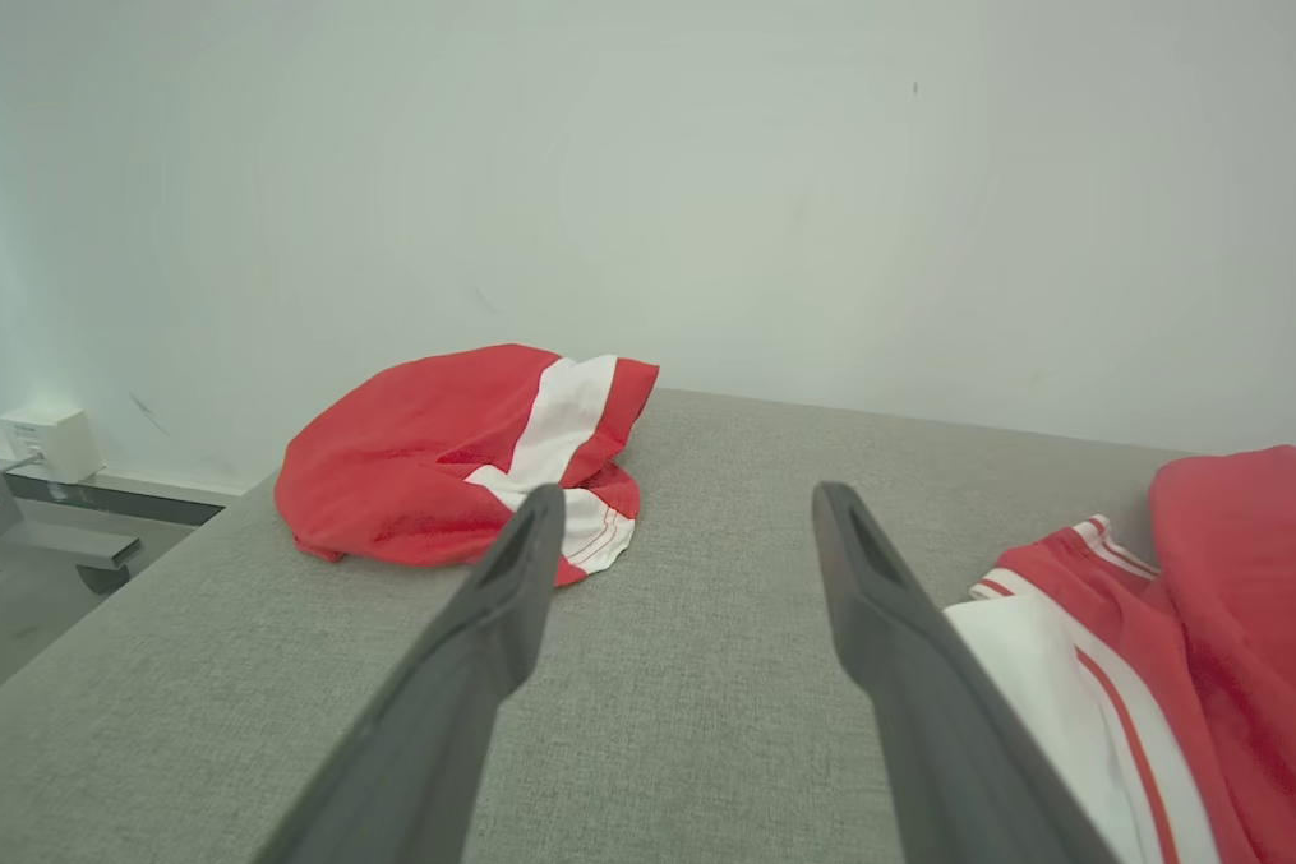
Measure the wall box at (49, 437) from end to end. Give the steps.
Real size ≈ 10.1 cm
Edges: (40, 410), (64, 483)
Size in pixels = √((64 - 40)² + (483 - 410)²) = 77 px
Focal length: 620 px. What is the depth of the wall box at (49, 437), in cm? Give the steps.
Distance from the camera = focal length × real size / size in pixels = 620 × 10.1 / 77 = 81.3 cm
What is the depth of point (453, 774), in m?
0.07
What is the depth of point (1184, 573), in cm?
25.9
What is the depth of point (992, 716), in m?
0.07
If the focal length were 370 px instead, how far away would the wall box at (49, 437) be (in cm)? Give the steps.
Distance from the camera = focal length × real size / size in pixels = 370 × 10.1 / 77 = 48.5 cm
